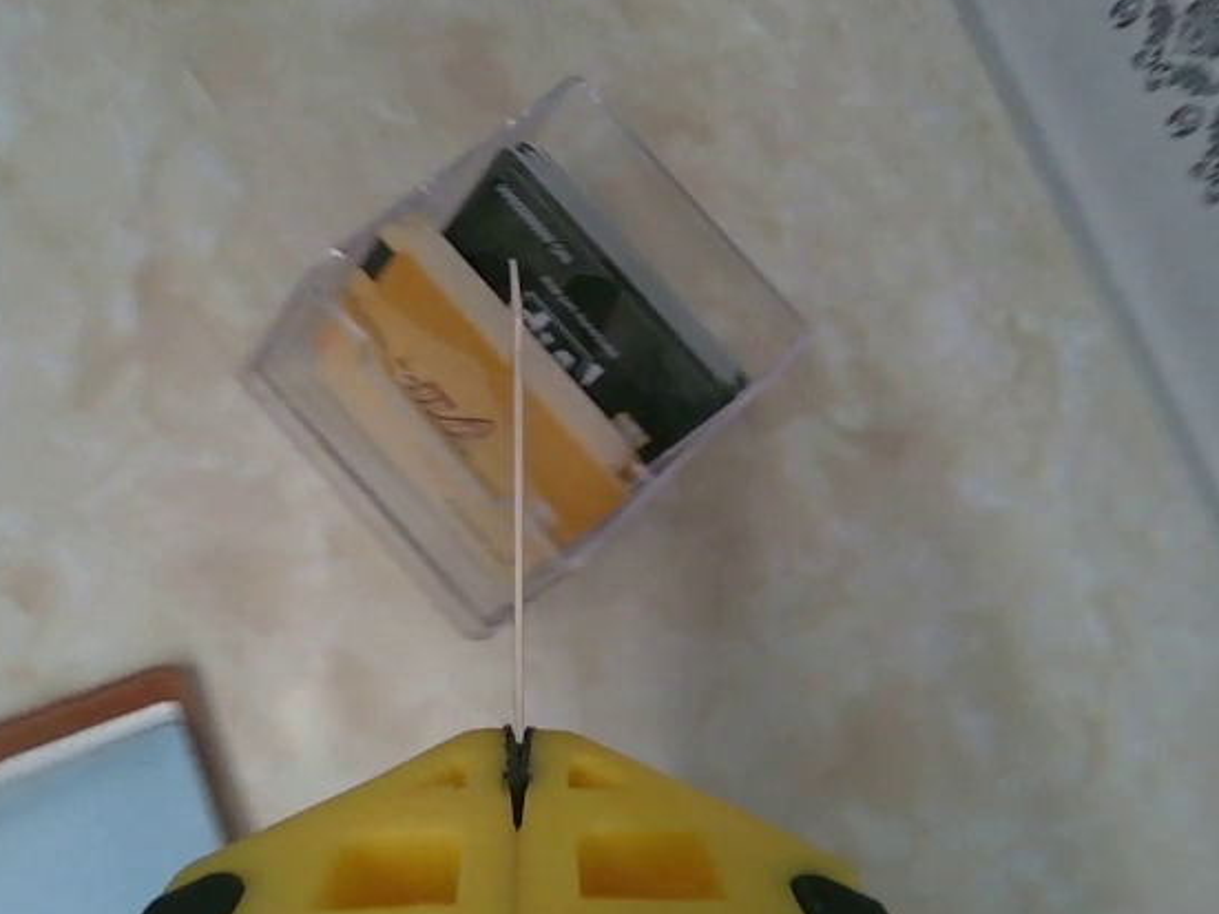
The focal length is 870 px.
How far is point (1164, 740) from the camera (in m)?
0.326
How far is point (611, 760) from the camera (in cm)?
8.4
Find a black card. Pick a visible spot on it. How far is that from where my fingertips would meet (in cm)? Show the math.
Where the fingertips would meet: pixel (521, 781), depth ≈ 9.3 cm
Black card: pixel (616, 335), depth ≈ 23.4 cm
Ahead = object depth − fingertip depth = 23.4 − 9.3 = 14.1 cm
Right of the fingertips ≈ 2.6 cm
Down from the fingertips ≈ -6.7 cm
Straight-line distance = √(ahead² + right² + down²) = √(14.1² + 2.6² + (-6.7)²) = 15.8 cm
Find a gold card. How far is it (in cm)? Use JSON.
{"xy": [452, 386], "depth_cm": 22.9}
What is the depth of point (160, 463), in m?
0.241
